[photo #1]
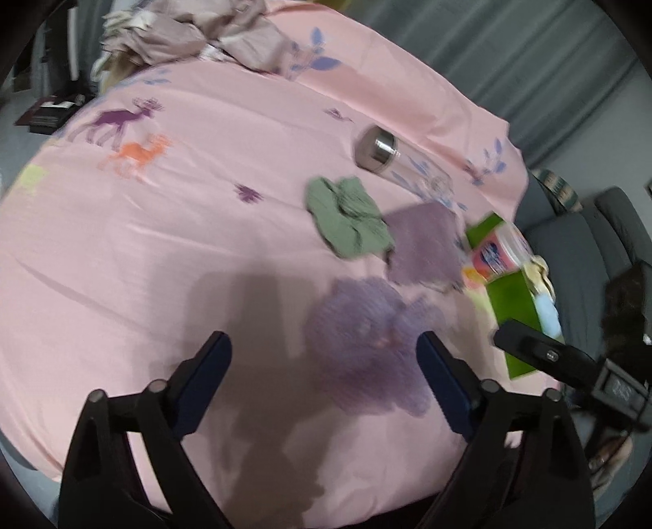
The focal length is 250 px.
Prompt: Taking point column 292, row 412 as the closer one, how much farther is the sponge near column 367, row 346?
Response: 3.8 centimeters

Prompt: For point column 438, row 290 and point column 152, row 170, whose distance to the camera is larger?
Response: Point column 438, row 290

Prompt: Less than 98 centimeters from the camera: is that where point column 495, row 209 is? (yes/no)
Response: Yes

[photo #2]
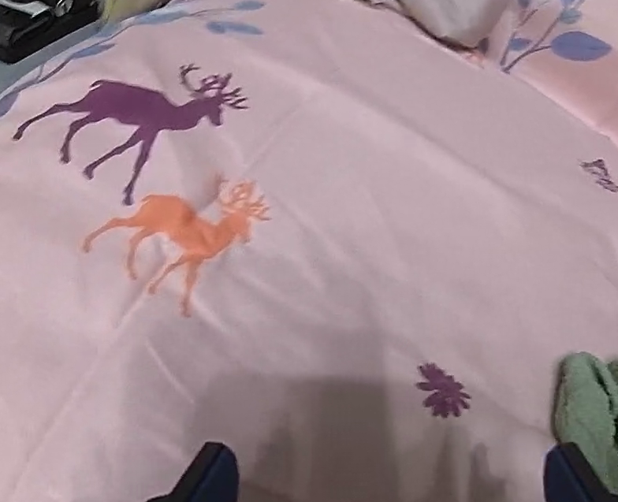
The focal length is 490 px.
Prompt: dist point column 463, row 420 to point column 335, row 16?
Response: 32.9 centimeters

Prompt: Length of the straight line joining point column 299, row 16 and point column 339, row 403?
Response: 30.1 centimeters

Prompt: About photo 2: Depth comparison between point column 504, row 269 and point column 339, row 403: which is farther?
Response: Point column 504, row 269

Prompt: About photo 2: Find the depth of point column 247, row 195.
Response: 21.7 centimeters

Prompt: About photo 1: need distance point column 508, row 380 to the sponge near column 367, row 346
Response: 27.4 centimeters

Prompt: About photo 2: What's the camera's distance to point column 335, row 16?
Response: 36.9 centimeters

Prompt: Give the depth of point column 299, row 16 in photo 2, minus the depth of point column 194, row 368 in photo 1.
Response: 27.4 centimeters

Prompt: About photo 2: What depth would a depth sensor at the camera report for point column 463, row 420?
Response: 17.6 centimeters

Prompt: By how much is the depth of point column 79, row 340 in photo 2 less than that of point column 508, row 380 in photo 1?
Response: 11.3 centimeters

